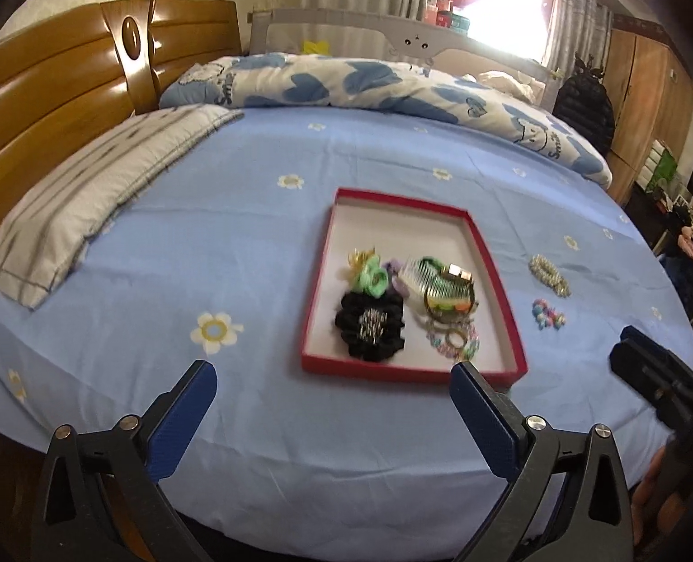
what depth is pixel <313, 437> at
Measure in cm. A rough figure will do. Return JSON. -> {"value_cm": 19}
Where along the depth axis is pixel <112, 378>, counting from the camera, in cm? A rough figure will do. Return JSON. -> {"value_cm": 18}
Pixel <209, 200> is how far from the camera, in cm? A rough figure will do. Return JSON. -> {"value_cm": 39}
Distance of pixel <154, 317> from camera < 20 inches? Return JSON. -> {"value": true}
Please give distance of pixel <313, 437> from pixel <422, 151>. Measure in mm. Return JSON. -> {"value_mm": 649}
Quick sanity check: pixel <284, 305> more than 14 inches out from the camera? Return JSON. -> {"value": false}
